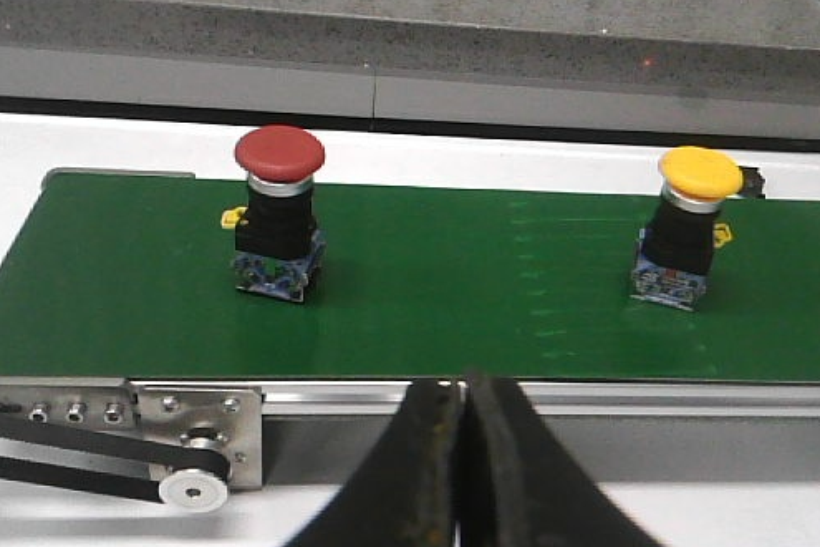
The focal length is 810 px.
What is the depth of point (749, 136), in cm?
67.5
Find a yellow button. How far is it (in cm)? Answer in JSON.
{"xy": [698, 173], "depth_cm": 37.0}
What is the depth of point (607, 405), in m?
0.37
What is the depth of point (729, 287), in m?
0.42
